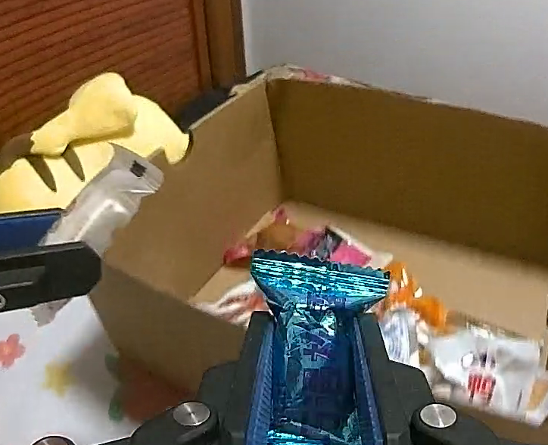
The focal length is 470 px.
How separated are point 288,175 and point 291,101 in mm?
77

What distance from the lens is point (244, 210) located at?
0.412 m

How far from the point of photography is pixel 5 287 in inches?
4.82

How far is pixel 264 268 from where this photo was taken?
126 mm

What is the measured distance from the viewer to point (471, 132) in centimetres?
33.2

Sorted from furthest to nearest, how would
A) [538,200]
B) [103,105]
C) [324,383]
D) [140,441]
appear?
1. [103,105]
2. [538,200]
3. [324,383]
4. [140,441]

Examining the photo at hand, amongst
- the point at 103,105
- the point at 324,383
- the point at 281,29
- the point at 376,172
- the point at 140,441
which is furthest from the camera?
the point at 281,29

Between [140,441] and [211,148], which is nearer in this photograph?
[140,441]

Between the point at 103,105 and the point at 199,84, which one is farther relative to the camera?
the point at 199,84

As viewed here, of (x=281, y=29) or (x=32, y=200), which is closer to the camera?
(x=32, y=200)

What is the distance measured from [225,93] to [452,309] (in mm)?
1134

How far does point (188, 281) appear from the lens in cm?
36.4

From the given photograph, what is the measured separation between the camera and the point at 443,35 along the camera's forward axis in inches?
73.25

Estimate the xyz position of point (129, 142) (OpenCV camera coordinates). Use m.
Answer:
(-0.247, -0.133, 0.755)

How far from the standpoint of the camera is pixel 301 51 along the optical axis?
7.467ft

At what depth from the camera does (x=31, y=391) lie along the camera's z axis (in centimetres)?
30.5

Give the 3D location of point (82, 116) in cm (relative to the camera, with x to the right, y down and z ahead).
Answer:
(-32.2, -17.3, 71.9)

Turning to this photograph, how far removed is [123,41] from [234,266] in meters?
0.865

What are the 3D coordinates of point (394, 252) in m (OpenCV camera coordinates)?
(0.104, 0.026, 0.392)

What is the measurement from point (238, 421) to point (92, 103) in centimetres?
75.3

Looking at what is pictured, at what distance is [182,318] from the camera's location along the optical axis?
0.702 feet

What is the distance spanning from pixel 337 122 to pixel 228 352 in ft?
0.802

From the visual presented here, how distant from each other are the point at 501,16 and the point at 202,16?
4.192ft
